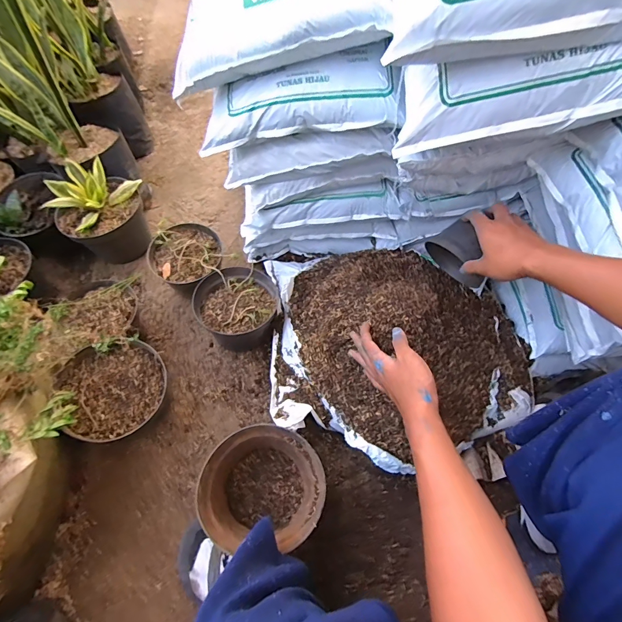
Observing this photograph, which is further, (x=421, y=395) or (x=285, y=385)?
(x=285, y=385)

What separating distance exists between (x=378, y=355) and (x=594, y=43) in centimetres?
40.9

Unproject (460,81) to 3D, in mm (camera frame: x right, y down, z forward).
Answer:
(168, -257, 394)

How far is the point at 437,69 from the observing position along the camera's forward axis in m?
0.410

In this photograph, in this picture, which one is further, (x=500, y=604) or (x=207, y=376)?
(x=207, y=376)

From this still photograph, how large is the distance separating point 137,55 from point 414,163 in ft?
4.065

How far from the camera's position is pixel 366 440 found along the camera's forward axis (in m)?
0.566

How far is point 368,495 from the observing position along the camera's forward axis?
2.028 feet

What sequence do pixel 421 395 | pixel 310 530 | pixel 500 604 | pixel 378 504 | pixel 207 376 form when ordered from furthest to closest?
pixel 207 376 → pixel 378 504 → pixel 310 530 → pixel 421 395 → pixel 500 604

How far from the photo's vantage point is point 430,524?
33.3 cm

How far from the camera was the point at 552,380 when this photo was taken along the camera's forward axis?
678 millimetres

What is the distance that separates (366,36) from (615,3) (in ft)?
0.838

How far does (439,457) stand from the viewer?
382 millimetres

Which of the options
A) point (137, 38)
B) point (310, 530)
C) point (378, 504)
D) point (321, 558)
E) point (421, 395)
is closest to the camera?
point (421, 395)

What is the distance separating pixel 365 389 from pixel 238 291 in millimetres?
304

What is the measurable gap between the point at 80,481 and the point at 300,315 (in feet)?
1.533

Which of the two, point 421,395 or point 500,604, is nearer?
point 500,604

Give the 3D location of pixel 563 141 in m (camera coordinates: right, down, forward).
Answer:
(0.356, -0.239, 0.496)

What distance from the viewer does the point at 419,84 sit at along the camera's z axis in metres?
0.433

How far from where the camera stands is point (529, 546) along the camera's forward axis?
1.900 feet

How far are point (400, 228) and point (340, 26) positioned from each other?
40.8 cm

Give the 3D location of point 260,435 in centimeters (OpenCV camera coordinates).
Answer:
(-8.1, 20.1, 56.6)

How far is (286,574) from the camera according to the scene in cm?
35.9
